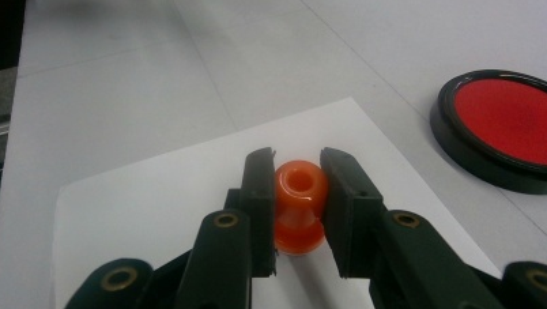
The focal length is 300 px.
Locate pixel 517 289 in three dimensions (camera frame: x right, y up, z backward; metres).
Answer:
(0.043, -0.024, -0.051)

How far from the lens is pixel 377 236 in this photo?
67 mm

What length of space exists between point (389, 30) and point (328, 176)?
0.166 meters

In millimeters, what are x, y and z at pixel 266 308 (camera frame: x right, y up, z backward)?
(-3, -52, -100)

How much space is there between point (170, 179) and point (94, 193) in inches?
1.28

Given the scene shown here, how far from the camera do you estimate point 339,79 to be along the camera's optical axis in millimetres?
174

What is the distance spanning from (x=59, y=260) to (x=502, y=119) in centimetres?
19.7

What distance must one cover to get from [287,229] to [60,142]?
0.419 ft

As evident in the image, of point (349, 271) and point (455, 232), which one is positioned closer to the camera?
point (349, 271)

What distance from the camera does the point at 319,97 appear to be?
6.49 inches

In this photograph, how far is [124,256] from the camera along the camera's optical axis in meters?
0.110

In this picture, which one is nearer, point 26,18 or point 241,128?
point 241,128

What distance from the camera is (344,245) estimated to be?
0.071 metres

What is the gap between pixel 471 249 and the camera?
0.368 feet

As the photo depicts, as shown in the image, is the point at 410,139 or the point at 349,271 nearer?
the point at 349,271

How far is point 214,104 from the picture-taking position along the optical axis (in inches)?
6.36

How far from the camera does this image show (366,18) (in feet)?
0.708

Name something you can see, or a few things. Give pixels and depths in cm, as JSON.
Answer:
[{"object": "small orange spool-shaped plastic stamp", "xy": [298, 204], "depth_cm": 7.7}]
